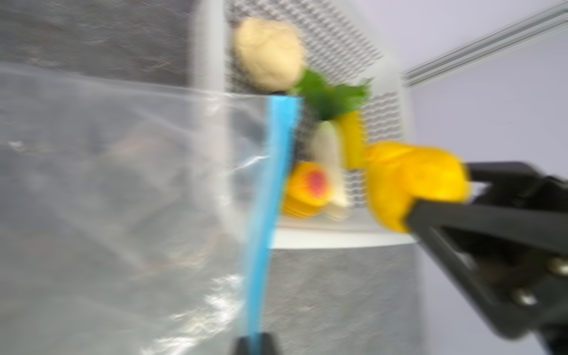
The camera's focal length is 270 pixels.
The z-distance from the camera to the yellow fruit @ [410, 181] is 6.3 inches.
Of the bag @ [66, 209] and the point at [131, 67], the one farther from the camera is the point at [131, 67].
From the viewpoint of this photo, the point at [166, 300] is 8.8 inches away.
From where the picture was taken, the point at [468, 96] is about 29.7 inches away.
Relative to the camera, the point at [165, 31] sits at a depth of 10.6 inches.
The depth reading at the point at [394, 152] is 6.7 inches.
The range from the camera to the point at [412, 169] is 6.4 inches.
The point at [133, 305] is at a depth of 8.0 inches.
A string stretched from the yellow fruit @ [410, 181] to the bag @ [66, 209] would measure 9.0 inches.
